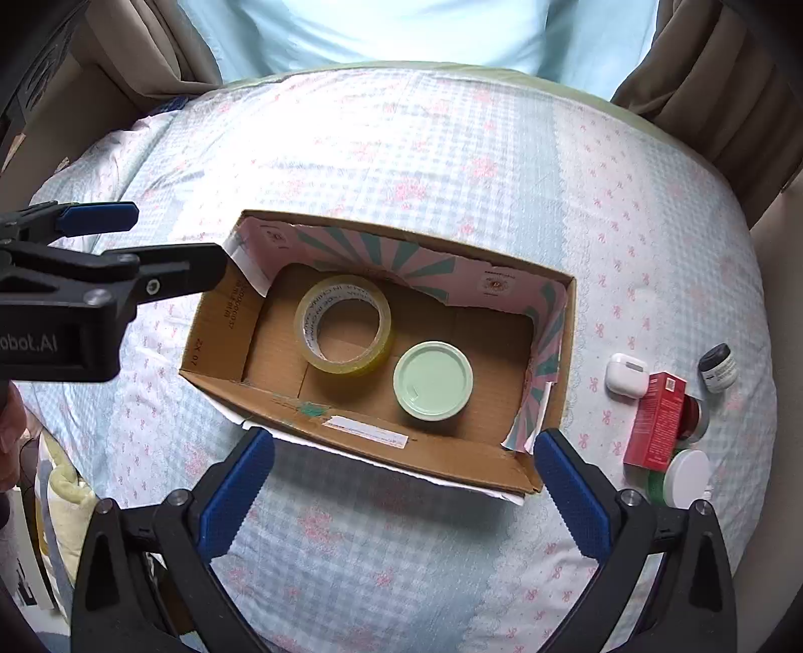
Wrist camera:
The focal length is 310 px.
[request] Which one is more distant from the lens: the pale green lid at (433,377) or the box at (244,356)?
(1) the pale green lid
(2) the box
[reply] 2
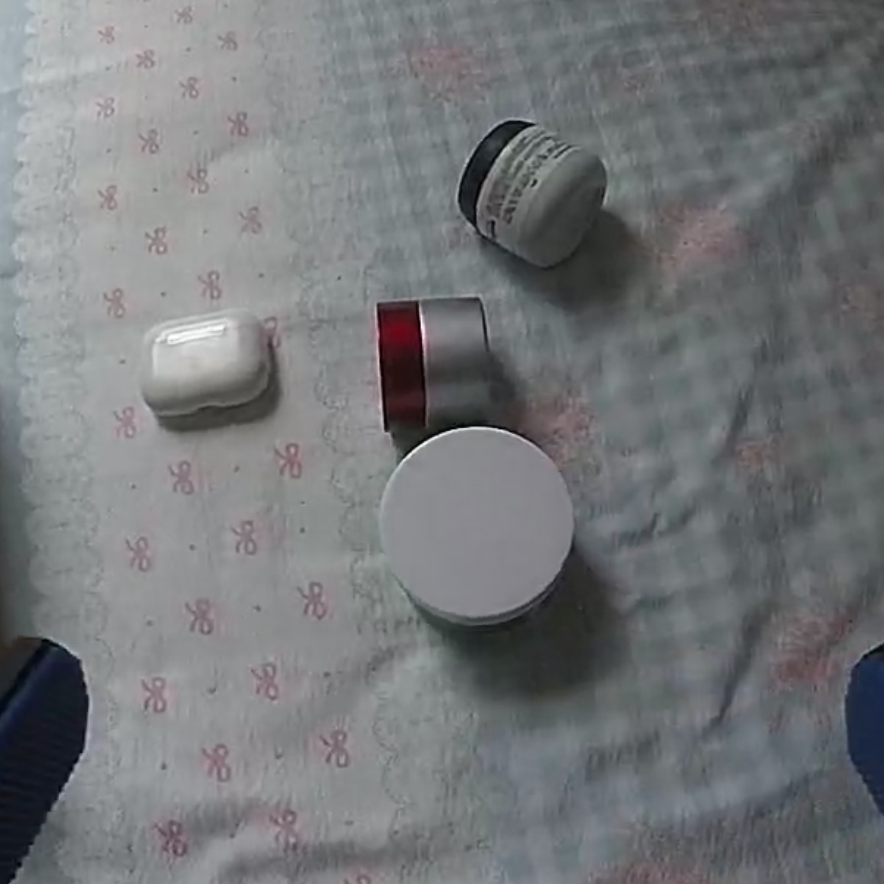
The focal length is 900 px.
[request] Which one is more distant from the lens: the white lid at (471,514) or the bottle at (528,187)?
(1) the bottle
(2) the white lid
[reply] 1
